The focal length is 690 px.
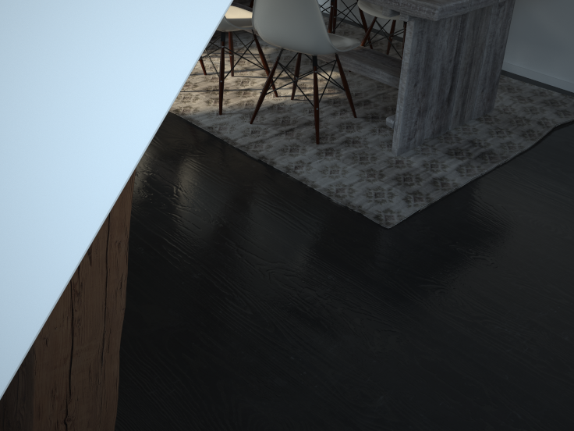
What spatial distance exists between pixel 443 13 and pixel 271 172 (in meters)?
0.99

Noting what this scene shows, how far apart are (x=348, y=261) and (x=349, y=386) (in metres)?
0.60

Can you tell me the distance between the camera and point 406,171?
3.08m

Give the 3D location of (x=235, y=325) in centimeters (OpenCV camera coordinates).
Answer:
(-16, 35, 220)

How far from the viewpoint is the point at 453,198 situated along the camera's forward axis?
291cm

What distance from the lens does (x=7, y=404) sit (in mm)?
1136

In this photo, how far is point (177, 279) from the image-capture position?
7.82 feet

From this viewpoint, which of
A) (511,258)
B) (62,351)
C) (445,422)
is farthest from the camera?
(511,258)

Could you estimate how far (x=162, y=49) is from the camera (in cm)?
29

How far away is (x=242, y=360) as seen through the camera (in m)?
2.07

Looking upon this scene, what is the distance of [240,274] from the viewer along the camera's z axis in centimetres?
242

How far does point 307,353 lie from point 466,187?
1268 mm

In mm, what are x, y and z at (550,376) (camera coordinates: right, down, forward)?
(780, 477, 2054)

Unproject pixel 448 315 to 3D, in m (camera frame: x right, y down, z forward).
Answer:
(0.53, 0.33, 2.27)

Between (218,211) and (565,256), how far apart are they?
1.34 meters

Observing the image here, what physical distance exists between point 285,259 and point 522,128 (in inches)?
66.6

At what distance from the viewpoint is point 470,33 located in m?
3.22

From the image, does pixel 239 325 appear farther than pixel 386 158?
No

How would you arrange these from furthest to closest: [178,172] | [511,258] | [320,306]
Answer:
[178,172] > [511,258] > [320,306]

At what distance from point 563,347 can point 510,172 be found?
3.77 feet

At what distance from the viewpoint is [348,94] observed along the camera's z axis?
11.4ft

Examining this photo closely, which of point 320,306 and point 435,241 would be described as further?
point 435,241

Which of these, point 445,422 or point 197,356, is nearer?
point 445,422
